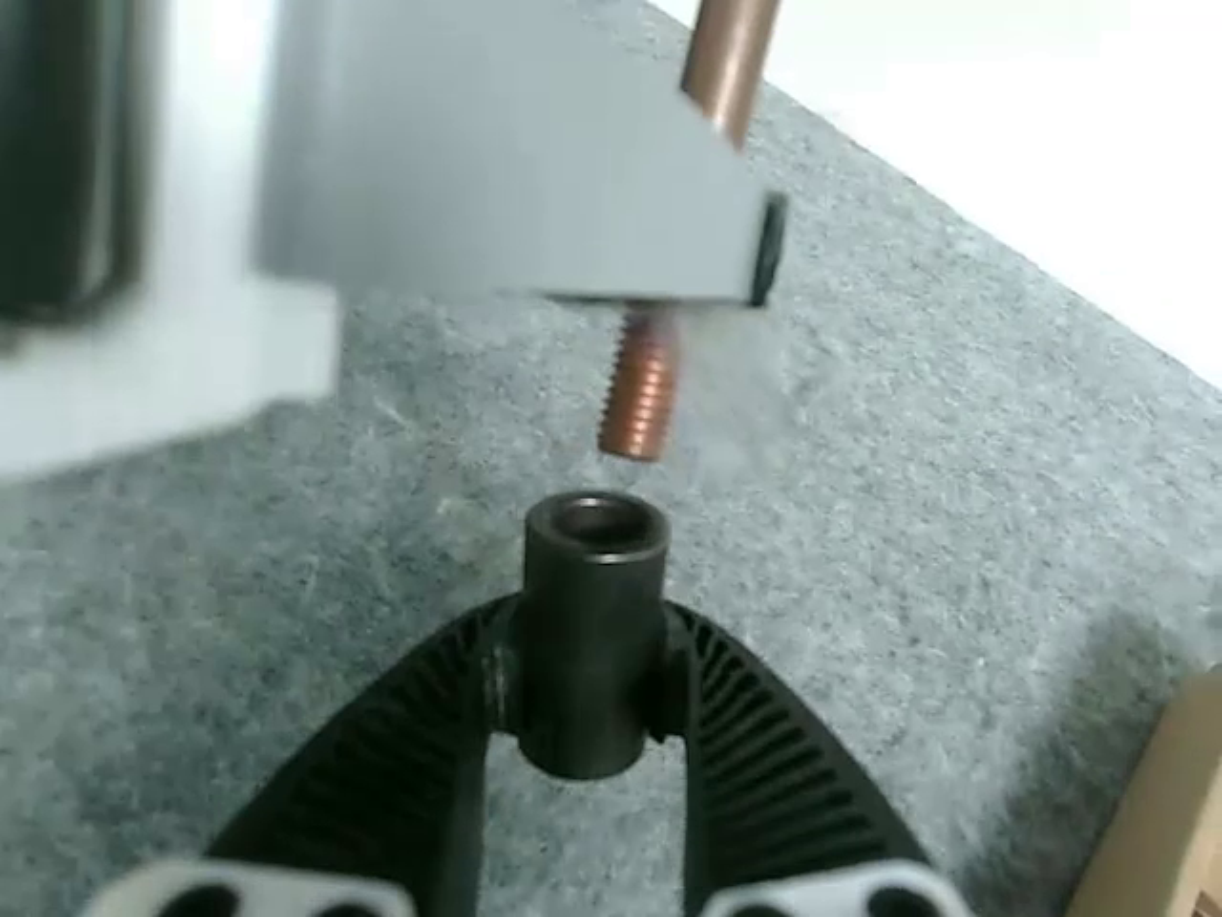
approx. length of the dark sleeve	3.8 centimetres
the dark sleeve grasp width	2.1 centimetres
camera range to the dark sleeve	10.7 centimetres
